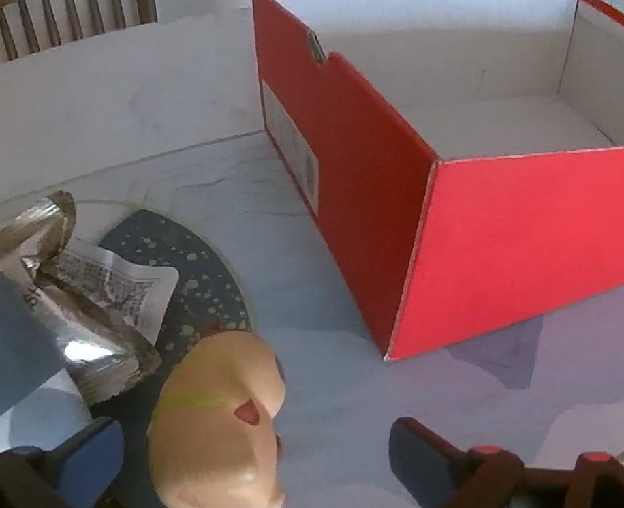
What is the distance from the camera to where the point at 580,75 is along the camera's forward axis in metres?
0.381

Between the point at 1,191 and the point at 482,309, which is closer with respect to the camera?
the point at 482,309

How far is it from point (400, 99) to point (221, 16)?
29.7 centimetres

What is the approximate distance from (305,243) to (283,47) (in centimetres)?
10.8

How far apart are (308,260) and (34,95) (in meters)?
0.344

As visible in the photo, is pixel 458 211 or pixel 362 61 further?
pixel 362 61

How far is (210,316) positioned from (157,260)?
0.051 meters

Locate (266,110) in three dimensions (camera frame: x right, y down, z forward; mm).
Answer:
(-29, -96, 330)

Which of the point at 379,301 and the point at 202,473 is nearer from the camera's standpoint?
the point at 202,473

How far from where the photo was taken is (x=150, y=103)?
0.397 m

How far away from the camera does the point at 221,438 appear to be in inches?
5.11

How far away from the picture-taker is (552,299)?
231 mm

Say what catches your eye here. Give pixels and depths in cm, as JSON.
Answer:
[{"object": "red box", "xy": [571, 230], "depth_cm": 18.9}, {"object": "tan toy", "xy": [220, 427], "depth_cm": 13.1}]

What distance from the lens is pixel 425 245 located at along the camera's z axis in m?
0.167

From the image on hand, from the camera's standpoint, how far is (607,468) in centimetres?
7.5

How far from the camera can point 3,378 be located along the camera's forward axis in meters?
0.145

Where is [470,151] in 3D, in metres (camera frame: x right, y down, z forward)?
(0.111, -0.072, 0.339)

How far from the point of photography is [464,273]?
7.31 inches
